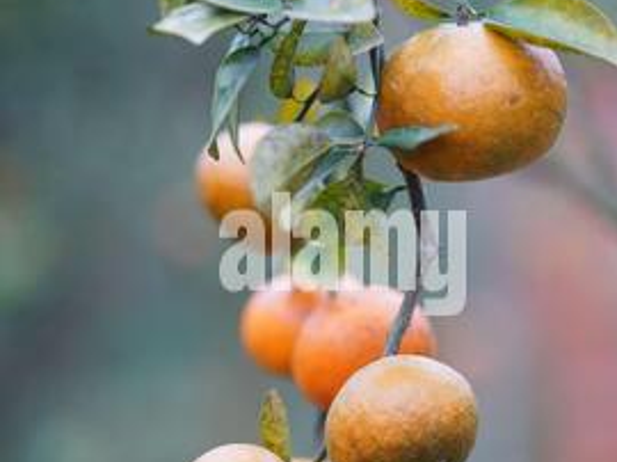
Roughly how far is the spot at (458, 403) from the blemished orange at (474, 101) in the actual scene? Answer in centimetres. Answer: ~9.8 cm
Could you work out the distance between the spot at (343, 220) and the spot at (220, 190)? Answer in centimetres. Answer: Close to 18.1 cm.
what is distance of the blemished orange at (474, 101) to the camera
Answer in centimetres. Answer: Maybe 62.1 cm.
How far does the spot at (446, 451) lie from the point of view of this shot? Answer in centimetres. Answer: 61.5 cm or so.
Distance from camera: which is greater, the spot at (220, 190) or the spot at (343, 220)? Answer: The spot at (220, 190) lies farther out.
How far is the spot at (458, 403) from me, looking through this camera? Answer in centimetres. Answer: Around 61.5 cm.
